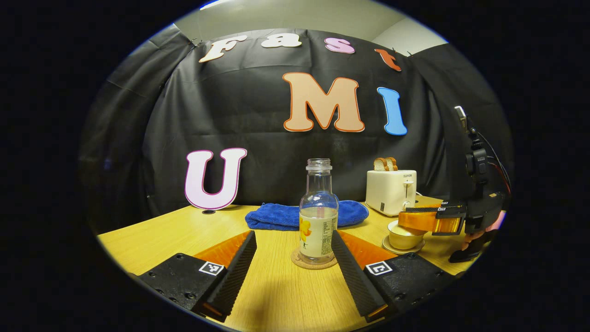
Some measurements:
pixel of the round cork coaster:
[299, 261]
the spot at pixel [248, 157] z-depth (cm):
59.6
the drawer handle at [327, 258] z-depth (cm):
not visible
